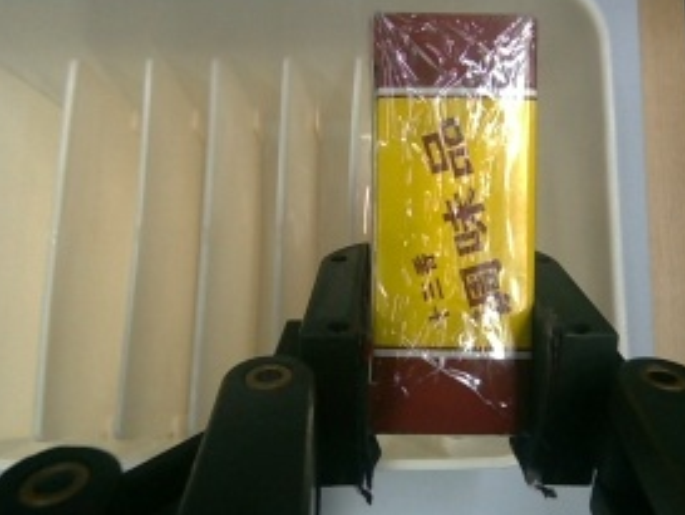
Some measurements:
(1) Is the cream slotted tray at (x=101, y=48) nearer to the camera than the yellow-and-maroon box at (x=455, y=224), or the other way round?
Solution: The yellow-and-maroon box
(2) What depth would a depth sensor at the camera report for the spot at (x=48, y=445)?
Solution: Approximately 17.3 centimeters
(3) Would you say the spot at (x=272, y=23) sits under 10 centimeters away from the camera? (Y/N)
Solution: N
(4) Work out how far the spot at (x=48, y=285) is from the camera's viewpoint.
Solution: Approximately 17.9 centimeters
